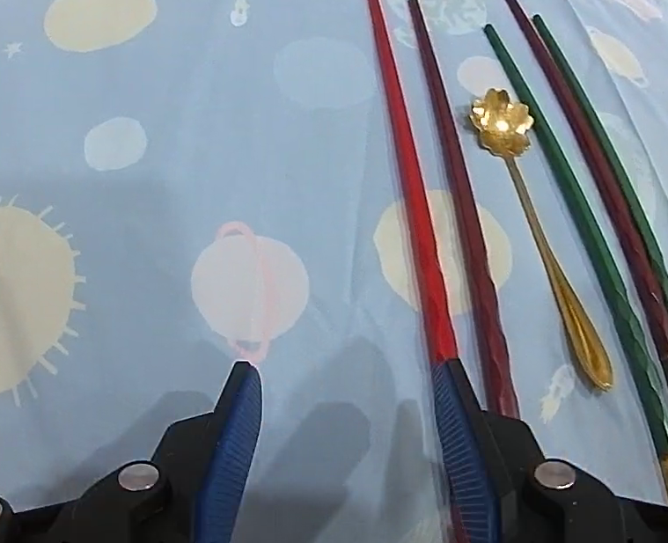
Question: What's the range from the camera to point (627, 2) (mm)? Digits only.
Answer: 274

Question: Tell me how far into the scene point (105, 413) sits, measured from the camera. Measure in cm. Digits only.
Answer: 13.5

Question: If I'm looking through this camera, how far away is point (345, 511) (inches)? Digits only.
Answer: 5.2

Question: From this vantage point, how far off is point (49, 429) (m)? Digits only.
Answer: 0.130

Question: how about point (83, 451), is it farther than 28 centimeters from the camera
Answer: nope

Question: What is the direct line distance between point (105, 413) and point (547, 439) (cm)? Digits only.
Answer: 12.6

